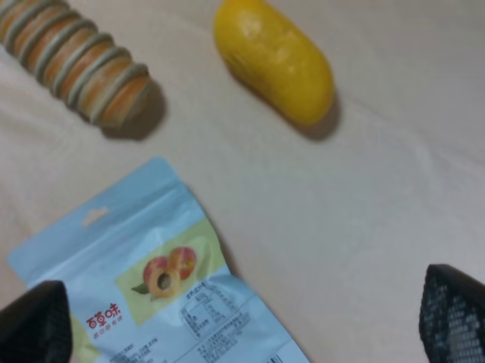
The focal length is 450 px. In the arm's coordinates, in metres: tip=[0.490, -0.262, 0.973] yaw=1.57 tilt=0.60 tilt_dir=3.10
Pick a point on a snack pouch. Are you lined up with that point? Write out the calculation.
Snack pouch: pixel (175, 287)
Going straight down, the gripper lands at: (238, 288)
Gap right in the image: about -0.045 m
Gap up in the image: about 0.001 m
Image right, in the arm's axes = (cos(yaw), sin(yaw)) = (cos(1.57), sin(1.57)) = (0.001, 1.000)
Image up, in the arm's axes = (-sin(yaw), cos(yaw)) = (-1.000, 0.001)
Move = gap right * image right + gap up * image up = -0.045 * (0.001, 1.000) + 0.001 * (-1.000, 0.001) = (-0.001, -0.045) m
Goal = tip + move = (0.490, -0.262) + (-0.001, -0.045) = (0.489, -0.307) m
Distance to move = sqrt((-0.001)^2 + (-0.045)^2) = 0.045 m
Lined up (within 0.02 m)? 0.045 >= 0.02, so no
